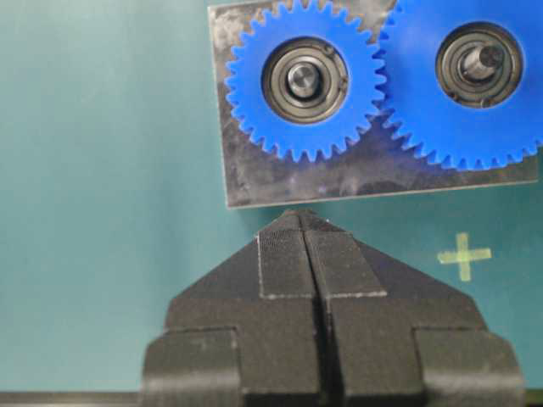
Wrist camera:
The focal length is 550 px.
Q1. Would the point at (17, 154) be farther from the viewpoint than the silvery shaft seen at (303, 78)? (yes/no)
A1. yes

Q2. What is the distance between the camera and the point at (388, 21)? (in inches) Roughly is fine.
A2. around 9 in

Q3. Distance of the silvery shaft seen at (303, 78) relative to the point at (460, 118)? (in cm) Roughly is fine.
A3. around 7 cm

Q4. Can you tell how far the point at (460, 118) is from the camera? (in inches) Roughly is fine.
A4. around 9 in

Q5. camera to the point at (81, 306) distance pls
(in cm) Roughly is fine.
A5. around 30 cm

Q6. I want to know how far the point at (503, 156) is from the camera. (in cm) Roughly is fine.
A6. around 22 cm

